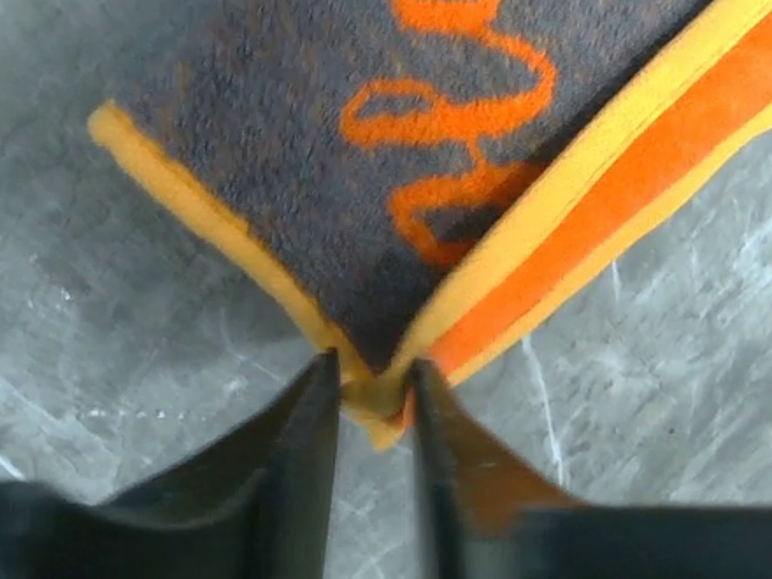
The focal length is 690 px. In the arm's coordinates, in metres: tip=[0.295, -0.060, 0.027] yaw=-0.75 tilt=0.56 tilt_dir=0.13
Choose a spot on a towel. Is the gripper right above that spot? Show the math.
Towel: at (462, 76)
Spot straight below the gripper: (356, 341)
Offset right in the image: about 0.025 m
Offset up in the image: about 0.059 m
Image right, in the arm's axes = (cos(yaw), sin(yaw)) = (cos(-0.75), sin(-0.75)) = (0.732, -0.682)
Image up, in the arm's axes = (-sin(yaw), cos(yaw)) = (0.682, 0.732)
Move = offset right * image right + offset up * image up = 0.025 * (0.732, -0.682) + 0.059 * (0.682, 0.732) = (0.059, 0.026) m
New position = tip + move = (0.295, -0.060) + (0.059, 0.026) = (0.354, -0.034) m
Length of the move = sqrt(0.059^2 + 0.026^2) = 0.064 m
Lined up (within 0.02 m)? 0.064 >= 0.02, so no
